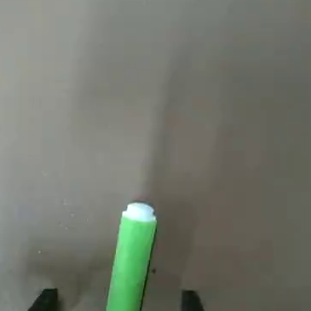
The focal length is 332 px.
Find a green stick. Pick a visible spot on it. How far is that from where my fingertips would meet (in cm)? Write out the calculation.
Where the fingertips would meet: pixel (121, 303), depth ~ 15.6 cm
Green stick: pixel (129, 285), depth ~ 14.0 cm
Ahead = object depth - fingertip depth = 14.0 - 15.6 = -1.6 cm
Right of the fingertips ~ 0.4 cm
Down from the fingertips ~ -1.3 cm
Distance = sqrt(ahead**2 + right**2 + down**2) = sqrt((-1.6)**2 + 0.4**2 + (-1.3)**2) = 2.1 cm
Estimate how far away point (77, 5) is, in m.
0.136
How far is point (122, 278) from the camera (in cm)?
14.0
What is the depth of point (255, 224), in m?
0.145
